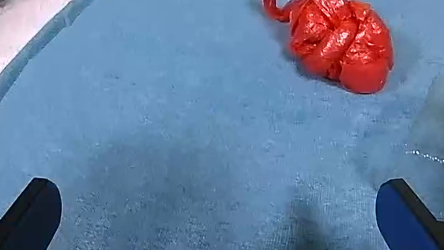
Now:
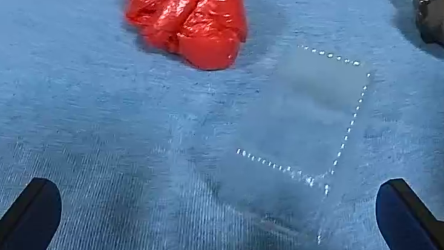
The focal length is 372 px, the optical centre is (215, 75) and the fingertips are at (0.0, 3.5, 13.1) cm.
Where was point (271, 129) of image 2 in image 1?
[426, 143]
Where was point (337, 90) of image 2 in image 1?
out of view
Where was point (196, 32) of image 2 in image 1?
[356, 61]
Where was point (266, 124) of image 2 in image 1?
[421, 139]
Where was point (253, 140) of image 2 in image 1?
[413, 153]
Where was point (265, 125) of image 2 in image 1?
[421, 140]
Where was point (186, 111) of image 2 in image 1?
[348, 128]
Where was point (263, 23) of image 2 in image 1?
[401, 54]
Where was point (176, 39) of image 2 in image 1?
[338, 66]
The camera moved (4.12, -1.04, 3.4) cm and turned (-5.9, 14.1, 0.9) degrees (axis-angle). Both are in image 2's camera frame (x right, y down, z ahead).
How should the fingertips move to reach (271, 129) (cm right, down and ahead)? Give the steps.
Same point in image 1: (426, 143)
Lens distortion: too large to triangulate
Estimated depth ≈ 14.2 cm
Right of the camera = (x - centre x) · depth / focal length = (271 - 215) · 14.2 / 372 = 2.1 cm
Down from the camera = (y - centre y) · depth / focal length = (129 - 75) · 14.2 / 372 = 2.1 cm
Offset = (right, down, depth) - fingertips = (2.1, 2.1, 14.2) - (0.0, 3.5, 13.1) = (2.1, -1.4, 1.1) cm
Is that point where the fingertips would close? maybe
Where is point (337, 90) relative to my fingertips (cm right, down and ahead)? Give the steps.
Same point in image 1: out of view, so can't triangulate
Estimated depth ≈ 15.0 cm
Right of the camera ≈ 5.1 cm
Down from the camera ≈ 0.6 cm
Offset = (right, down, depth) - fingertips = (5.1, 0.6, 15.0) - (0.0, 3.5, 13.1) = (5.1, -2.9, 1.9) cm
Is that point where the fingertips would close? no
